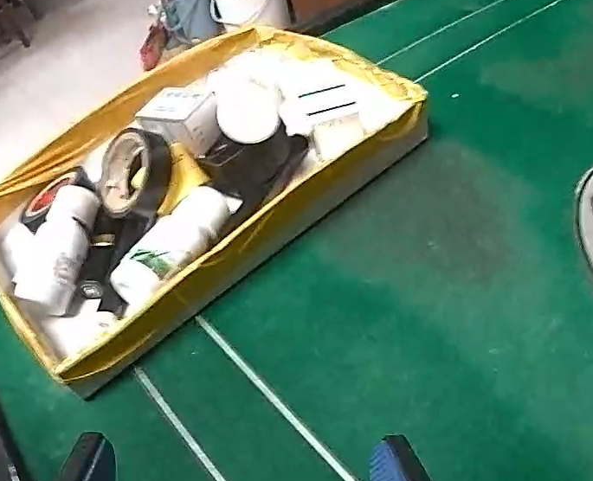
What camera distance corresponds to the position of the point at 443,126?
36.9cm

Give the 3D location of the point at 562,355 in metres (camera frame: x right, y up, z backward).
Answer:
(0.133, -0.052, -0.238)

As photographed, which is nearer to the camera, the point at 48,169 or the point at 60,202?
the point at 60,202

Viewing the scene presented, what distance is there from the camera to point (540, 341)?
246 millimetres

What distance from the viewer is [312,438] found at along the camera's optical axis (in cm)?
22.9

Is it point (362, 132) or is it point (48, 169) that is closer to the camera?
point (362, 132)

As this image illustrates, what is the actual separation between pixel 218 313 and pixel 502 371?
15.1cm

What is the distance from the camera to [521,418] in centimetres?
22.1

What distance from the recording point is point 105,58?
2.280 meters

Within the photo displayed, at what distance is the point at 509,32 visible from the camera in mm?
462

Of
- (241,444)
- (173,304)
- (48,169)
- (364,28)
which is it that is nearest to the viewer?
(241,444)

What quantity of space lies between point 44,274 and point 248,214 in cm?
12.3

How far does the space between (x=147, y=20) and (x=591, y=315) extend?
2.670 m

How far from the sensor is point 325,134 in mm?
327

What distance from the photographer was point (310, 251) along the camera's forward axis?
1.005ft

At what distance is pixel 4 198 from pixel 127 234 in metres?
0.124

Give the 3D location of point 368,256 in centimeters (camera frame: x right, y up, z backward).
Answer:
(4.0, -0.8, -29.8)

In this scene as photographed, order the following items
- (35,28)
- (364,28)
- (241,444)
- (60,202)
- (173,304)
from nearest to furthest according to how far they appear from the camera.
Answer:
1. (241,444)
2. (173,304)
3. (60,202)
4. (364,28)
5. (35,28)

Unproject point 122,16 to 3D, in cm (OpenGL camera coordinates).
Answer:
(-90.2, 125.3, -263.0)

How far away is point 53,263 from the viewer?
0.928 ft

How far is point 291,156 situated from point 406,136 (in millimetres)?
76

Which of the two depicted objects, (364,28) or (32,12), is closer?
(364,28)

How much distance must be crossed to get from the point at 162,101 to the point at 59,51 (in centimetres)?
263.6
